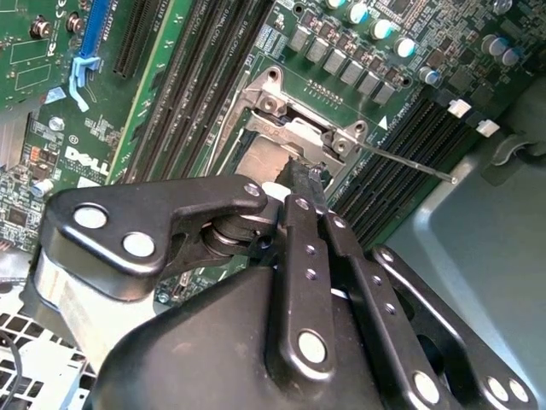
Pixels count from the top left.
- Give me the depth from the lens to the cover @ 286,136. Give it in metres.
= 0.178
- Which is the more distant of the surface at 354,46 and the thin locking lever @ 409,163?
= thin locking lever @ 409,163
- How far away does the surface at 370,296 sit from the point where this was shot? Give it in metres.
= 0.085
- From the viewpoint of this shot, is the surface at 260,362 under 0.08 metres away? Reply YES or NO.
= YES
